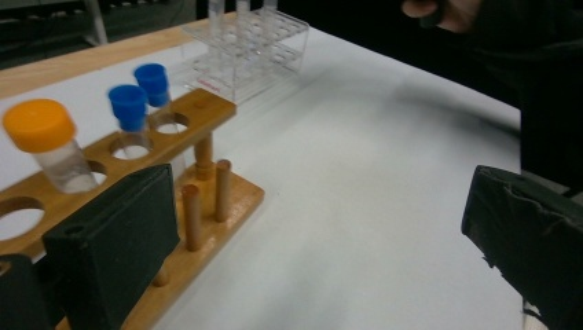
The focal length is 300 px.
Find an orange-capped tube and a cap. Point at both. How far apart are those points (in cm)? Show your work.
Orange-capped tube: pixel (39, 125), depth ≈ 11.0 cm
Cap: pixel (127, 95), depth ≈ 14.0 cm
Gap in the image plane ≈ 2.4 cm
Depth gap = 14.0 - 11.0 = 3.0 cm
Distance = √(gap in the image plane² + depth gap²) = √(2.4² + 3.0²) = 3.8 cm
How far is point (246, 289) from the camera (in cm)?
20.5
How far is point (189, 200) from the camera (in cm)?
16.7
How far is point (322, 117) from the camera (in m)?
0.377
